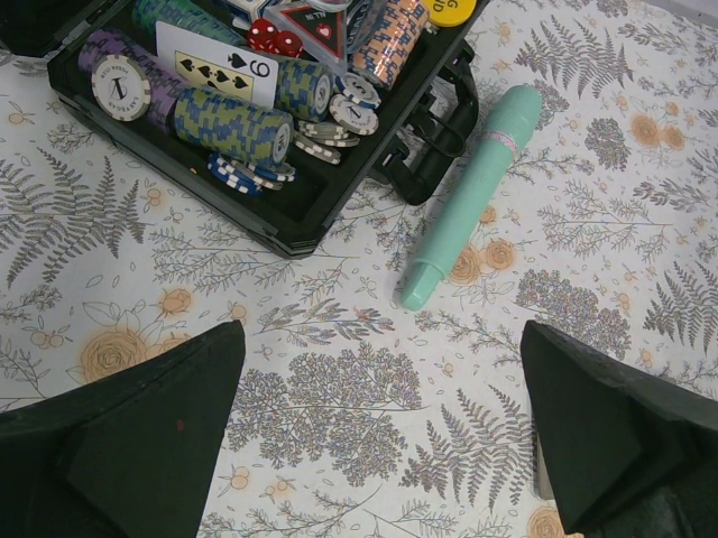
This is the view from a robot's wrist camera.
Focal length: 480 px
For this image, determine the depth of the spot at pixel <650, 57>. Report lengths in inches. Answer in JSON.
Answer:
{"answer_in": 21.4}
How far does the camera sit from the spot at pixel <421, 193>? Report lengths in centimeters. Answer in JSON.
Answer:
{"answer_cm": 40.6}
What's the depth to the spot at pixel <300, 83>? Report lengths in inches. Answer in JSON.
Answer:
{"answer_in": 13.0}
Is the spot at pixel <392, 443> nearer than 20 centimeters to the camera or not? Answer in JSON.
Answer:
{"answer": false}
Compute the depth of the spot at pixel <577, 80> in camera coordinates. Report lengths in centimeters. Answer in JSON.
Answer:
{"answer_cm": 50.6}
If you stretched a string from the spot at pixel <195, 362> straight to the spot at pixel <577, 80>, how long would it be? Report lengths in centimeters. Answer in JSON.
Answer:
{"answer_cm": 52.9}
